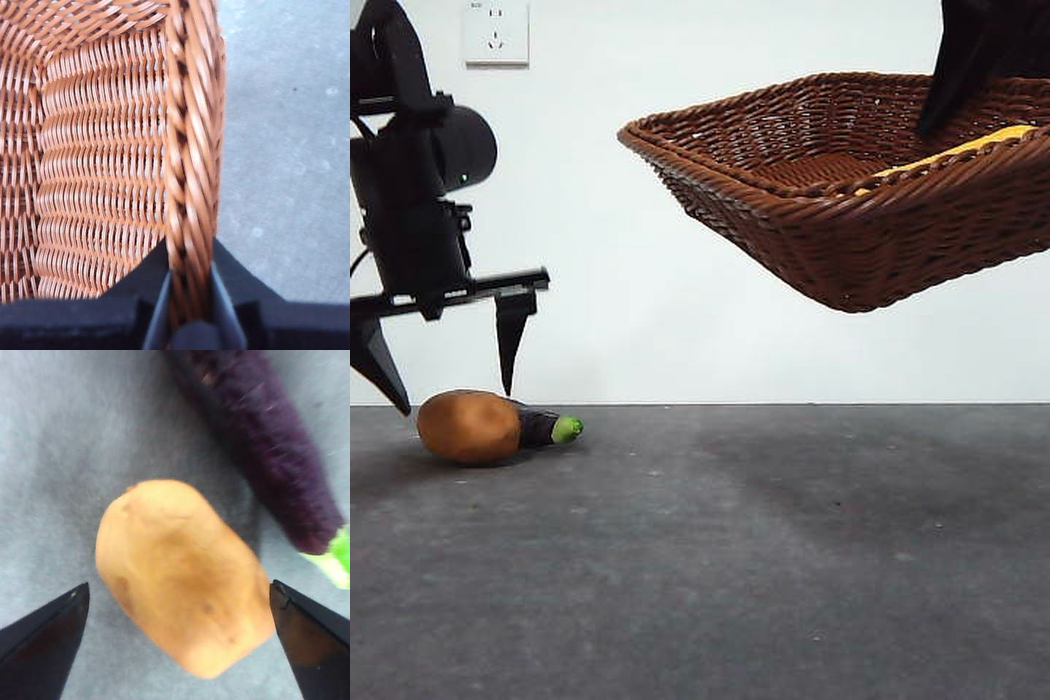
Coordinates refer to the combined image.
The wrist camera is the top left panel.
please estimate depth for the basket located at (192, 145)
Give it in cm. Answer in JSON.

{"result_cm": 9}

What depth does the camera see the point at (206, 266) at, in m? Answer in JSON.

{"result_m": 0.09}

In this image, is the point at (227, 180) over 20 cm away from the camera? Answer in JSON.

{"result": true}

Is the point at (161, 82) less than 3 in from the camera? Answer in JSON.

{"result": false}

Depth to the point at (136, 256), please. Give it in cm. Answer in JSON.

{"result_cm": 18}

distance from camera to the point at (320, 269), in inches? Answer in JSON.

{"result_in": 12}

